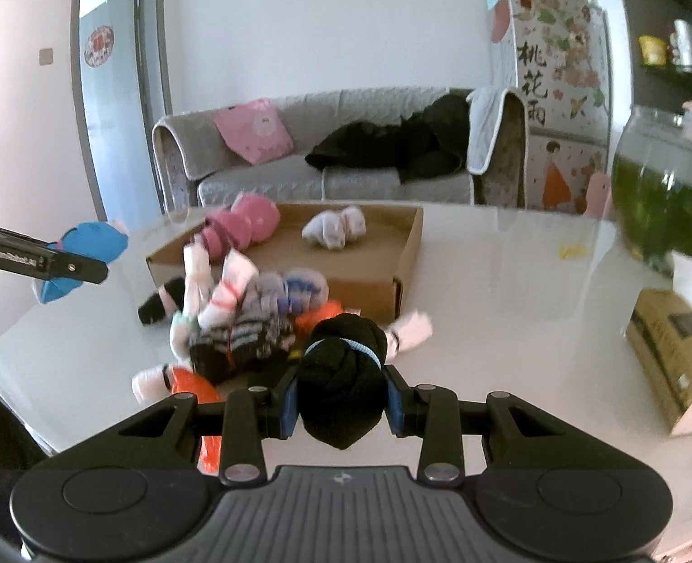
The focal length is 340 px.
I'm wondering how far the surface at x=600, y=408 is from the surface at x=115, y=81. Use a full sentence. Going straight from the surface at x=115, y=81 to the surface at x=600, y=408 covers 2729mm.
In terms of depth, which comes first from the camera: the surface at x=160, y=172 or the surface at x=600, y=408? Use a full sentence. Between the surface at x=600, y=408 and the surface at x=160, y=172, the nearer to the camera turns out to be the surface at x=600, y=408.
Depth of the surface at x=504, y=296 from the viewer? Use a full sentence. The camera sees the surface at x=504, y=296 at a depth of 341mm.
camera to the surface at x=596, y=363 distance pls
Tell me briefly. The depth at the surface at x=596, y=363 is 234mm.
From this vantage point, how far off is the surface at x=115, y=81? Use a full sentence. Relative to the camera, the surface at x=115, y=81 sits at a depth of 1613mm.
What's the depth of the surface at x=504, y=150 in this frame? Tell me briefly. From the lens, the surface at x=504, y=150 is about 1083mm away.
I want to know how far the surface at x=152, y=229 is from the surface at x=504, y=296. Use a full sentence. Taking depth into account, the surface at x=152, y=229 and the surface at x=504, y=296 are 700mm apart.
